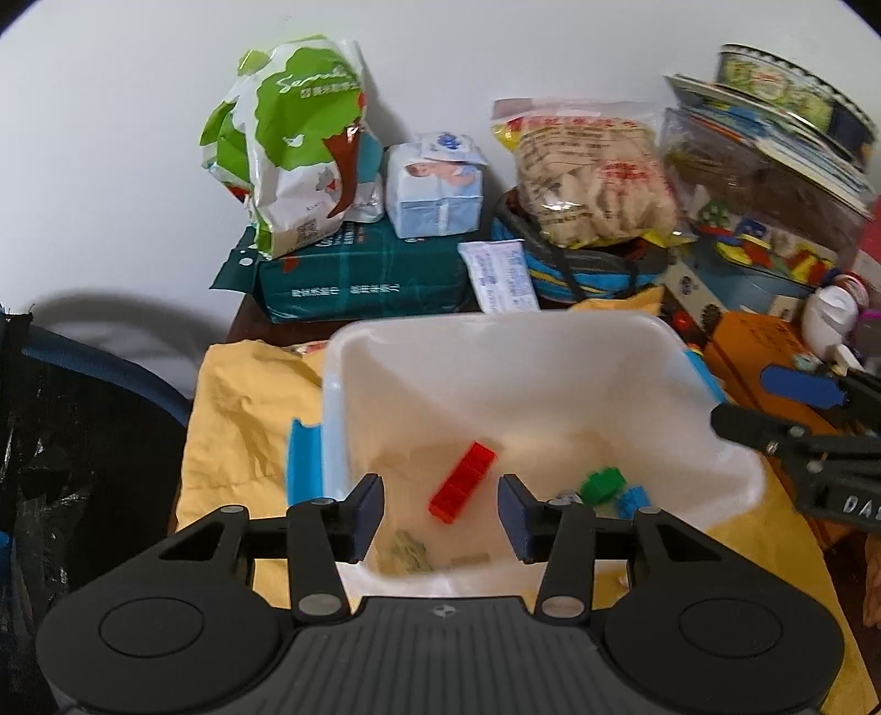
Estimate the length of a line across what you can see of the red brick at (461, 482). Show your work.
True size ~ 7.7 cm
Opposite edges: (436, 519), (486, 446)
Size in pixels = sqrt((486 - 436)**2 + (519 - 446)**2) = 88 px
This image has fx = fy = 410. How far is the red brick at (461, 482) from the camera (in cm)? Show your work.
Distance = focal length * true size / size in pixels = 410 * 7.7 / 88 = 35.9 cm
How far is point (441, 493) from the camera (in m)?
0.329
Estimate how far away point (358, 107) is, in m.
0.392
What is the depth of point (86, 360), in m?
0.449
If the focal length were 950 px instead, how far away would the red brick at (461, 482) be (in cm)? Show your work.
Distance = focal length * true size / size in pixels = 950 * 7.7 / 88 = 83.1 cm
